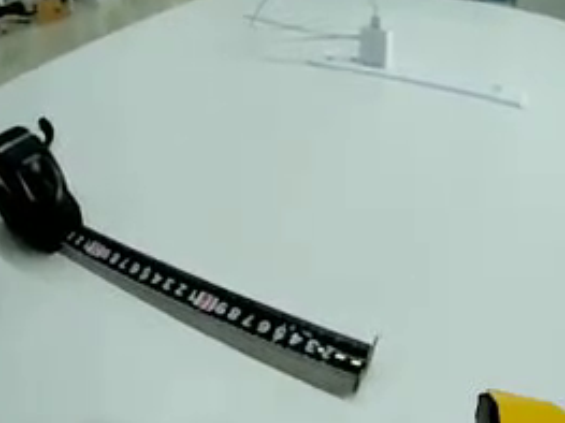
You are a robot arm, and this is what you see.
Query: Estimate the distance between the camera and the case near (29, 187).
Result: 28.7 centimetres
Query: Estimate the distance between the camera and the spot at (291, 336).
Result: 24.5 centimetres
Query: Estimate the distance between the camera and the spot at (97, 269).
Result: 29.4 centimetres
